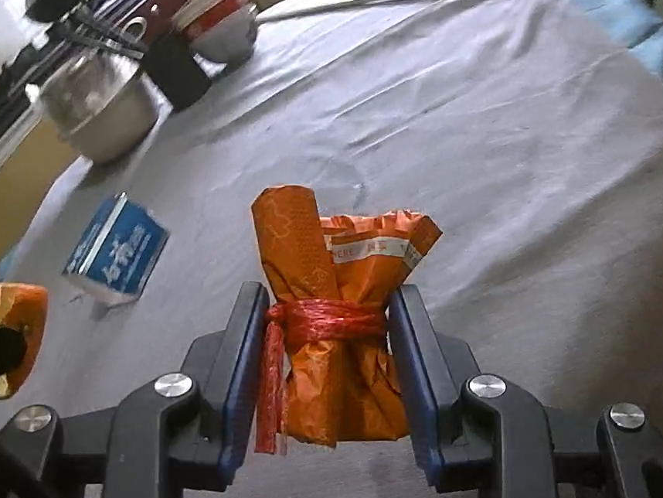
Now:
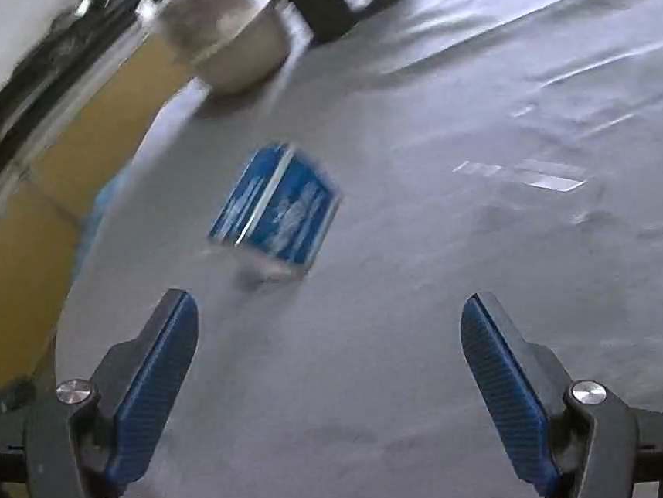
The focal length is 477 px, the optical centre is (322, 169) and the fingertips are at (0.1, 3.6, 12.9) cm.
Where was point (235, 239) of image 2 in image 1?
[76, 274]
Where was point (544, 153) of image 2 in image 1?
[323, 174]
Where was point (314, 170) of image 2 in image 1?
[145, 214]
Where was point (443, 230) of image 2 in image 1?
[236, 248]
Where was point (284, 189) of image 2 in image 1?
[117, 231]
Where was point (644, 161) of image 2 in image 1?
[406, 165]
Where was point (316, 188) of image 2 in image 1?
[145, 228]
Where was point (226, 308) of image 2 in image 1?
[84, 334]
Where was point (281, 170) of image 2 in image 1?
[114, 215]
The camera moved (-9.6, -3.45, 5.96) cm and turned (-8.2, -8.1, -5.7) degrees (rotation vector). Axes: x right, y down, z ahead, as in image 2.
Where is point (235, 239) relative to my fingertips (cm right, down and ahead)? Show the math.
Match in image 1: (76, 274)
Lens distortion: too large to triangulate
Estimated depth ~ 32.4 cm
Right of the camera ~ -6.1 cm
Down from the camera ~ 4.8 cm
From the fingertips = (right, down, depth) - fingertips = (-6.1, 4.8, 32.4) - (0.1, 3.6, 12.9) = (-6.2, 1.2, 19.5) cm
If I closed now, would that point be between the fingertips? no
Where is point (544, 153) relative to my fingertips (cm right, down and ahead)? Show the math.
Match in image 1: (323, 174)
Lens distortion: too large to triangulate
Estimated depth ~ 29.7 cm
Right of the camera ~ 15.0 cm
Down from the camera ~ -1.1 cm
From the fingertips = (right, down, depth) - fingertips = (15.0, -1.1, 29.7) - (0.1, 3.6, 12.9) = (14.9, -4.7, 16.8) cm
If I closed now, would that point be between the fingertips? no
